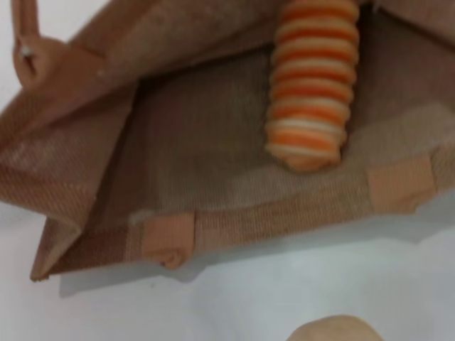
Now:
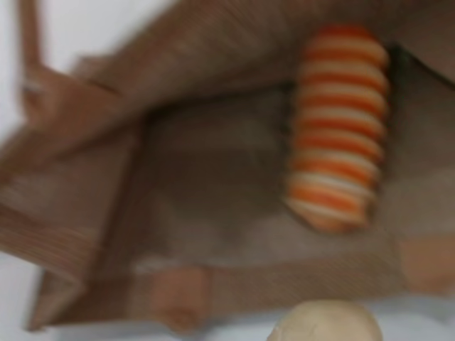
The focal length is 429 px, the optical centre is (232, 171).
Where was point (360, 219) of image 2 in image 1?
[332, 154]
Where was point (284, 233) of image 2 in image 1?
[267, 178]
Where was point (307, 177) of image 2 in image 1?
[285, 123]
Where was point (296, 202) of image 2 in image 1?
[275, 147]
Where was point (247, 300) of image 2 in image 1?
[233, 238]
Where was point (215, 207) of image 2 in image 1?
[202, 161]
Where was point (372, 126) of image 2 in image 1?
[343, 72]
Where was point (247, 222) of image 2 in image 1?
[233, 172]
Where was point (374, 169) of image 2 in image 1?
[346, 111]
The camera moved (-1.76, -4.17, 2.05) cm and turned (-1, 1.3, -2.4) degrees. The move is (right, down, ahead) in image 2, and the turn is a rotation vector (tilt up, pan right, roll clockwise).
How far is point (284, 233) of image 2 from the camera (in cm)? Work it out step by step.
Match in image 1: (267, 178)
Lens distortion: small
With the camera's turn undone = (267, 178) rotated by (1, -1.3, 2.4) degrees = (257, 172)
Shift in y = 172 - 233 = -61 px
Pixels from centre = 172 - 171 = 1 px
Depth = (focal length * move down - pixels from centre * move ahead) / shift = (429 * (-4.17) - 1 * 2.05) / (-61) = (-1788.93 - 2.05) / (-61) = -1790.98 / (-61) = 29.4 cm
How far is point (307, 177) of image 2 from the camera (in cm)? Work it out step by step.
Match in image 1: (285, 123)
Lens distortion: small
With the camera's turn undone = (285, 123) rotated by (1, -1.3, 2.4) degrees = (277, 118)
Shift in y = 118 - 177 = -59 px
Pixels from centre = 118 - 171 = -53 px
Depth = (focal length * move down - pixels from centre * move ahead) / shift = (429 * (-4.17) - (-53) * 2.05) / (-59) = (-1788.93 - (-108.65)) / (-59) = -1680.28 / (-59) = 28.5 cm
